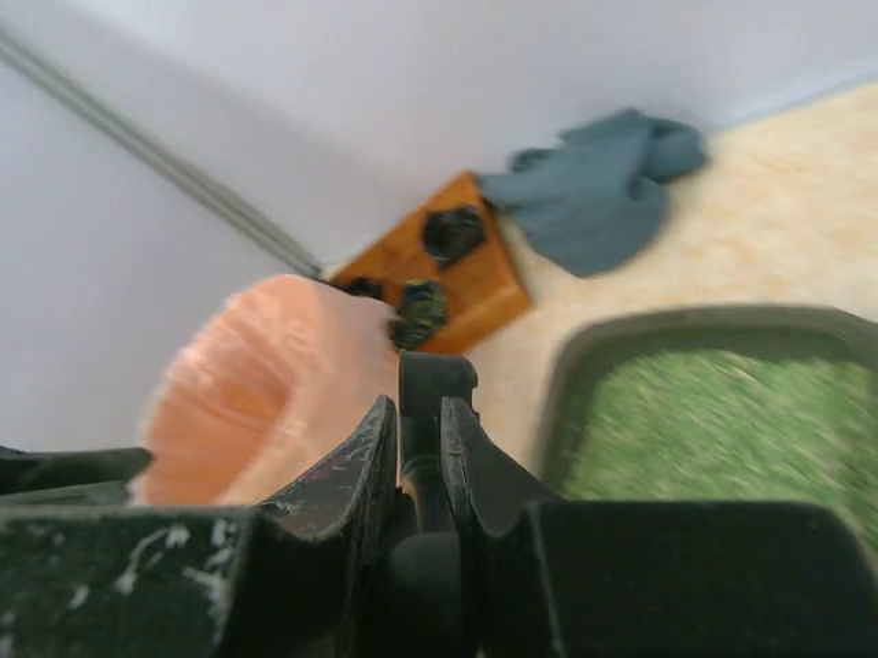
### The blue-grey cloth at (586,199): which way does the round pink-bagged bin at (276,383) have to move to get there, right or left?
Right

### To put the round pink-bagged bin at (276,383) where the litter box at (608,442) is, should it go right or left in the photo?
Right

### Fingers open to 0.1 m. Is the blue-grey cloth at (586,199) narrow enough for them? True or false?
False

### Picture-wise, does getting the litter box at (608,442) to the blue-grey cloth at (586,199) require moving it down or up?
Up

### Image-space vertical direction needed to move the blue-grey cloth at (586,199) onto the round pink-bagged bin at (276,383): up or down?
Down

